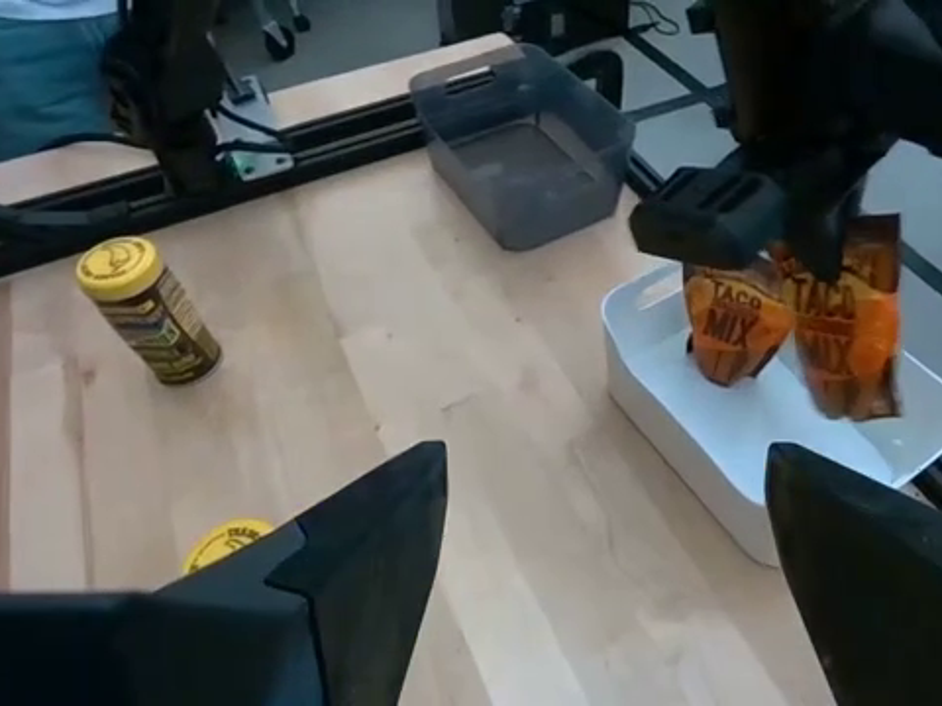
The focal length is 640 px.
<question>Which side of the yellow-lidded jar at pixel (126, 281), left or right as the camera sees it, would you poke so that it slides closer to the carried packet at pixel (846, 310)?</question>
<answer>left</answer>
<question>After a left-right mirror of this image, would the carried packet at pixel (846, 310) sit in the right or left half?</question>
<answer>left</answer>
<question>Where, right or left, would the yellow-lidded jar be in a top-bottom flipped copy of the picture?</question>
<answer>left</answer>
